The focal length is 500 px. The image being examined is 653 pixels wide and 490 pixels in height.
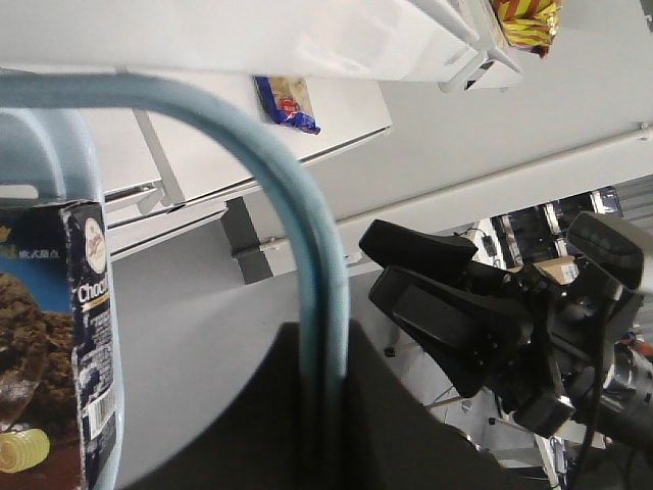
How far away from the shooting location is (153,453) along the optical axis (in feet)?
4.083

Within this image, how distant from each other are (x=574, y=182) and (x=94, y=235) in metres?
1.337

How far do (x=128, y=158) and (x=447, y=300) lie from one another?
1.039 feet

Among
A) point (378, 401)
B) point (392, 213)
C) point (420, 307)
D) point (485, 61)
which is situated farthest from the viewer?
point (392, 213)

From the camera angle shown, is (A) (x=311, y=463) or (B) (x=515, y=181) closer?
(A) (x=311, y=463)

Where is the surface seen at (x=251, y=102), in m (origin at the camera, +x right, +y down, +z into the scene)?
(-0.087, -0.163, 0.689)

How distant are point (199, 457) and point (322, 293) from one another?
0.035 m

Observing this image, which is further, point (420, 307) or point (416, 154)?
point (416, 154)

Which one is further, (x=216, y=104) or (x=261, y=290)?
(x=261, y=290)

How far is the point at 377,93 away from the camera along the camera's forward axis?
1.216 meters

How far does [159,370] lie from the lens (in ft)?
4.324

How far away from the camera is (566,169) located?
1.305m

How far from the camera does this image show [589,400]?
0.994 feet

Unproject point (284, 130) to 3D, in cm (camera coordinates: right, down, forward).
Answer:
(-4.6, -13.7, 75.4)

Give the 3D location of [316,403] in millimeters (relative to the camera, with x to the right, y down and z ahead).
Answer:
(0, 35, 96)

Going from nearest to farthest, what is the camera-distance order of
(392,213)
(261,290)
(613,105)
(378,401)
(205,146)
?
(378,401) < (205,146) < (613,105) < (392,213) < (261,290)

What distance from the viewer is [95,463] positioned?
0.706 feet

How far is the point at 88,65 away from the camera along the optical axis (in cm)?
12.8

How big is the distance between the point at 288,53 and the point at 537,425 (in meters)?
0.228

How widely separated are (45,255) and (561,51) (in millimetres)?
1340

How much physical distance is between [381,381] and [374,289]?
0.199 m

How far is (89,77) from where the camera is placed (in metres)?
0.085

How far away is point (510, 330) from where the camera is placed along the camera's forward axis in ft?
0.872
